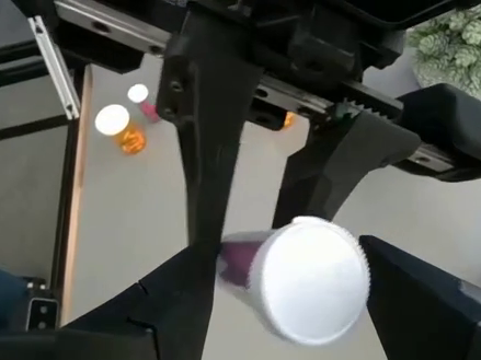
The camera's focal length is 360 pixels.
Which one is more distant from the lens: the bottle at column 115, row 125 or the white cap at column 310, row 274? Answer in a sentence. Looking at the bottle at column 115, row 125 and the white cap at column 310, row 274, the one further back is the bottle.
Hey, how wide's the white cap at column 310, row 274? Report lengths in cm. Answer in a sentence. The white cap at column 310, row 274 is roughly 2.7 centimeters across.
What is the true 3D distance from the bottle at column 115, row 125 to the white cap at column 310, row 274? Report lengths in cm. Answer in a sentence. The segment joining the bottle at column 115, row 125 and the white cap at column 310, row 274 has a length of 45.7 centimeters.
